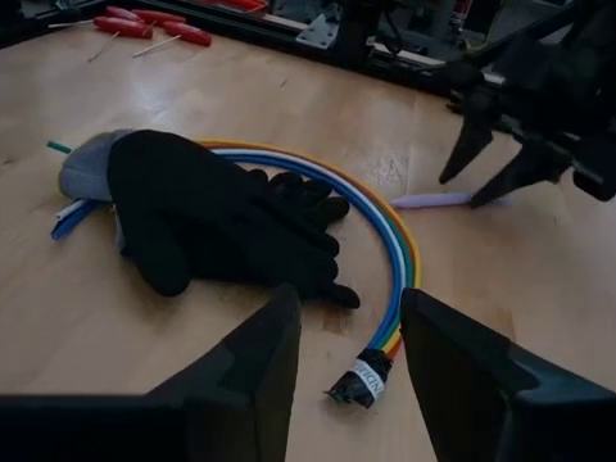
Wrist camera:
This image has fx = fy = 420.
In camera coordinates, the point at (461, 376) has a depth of 7.1 cm.
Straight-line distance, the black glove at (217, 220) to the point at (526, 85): 26.4 cm.
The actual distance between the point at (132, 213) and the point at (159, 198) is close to 1.9 cm.
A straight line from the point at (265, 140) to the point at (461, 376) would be 37.7 cm long.
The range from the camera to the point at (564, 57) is 31.5 cm.
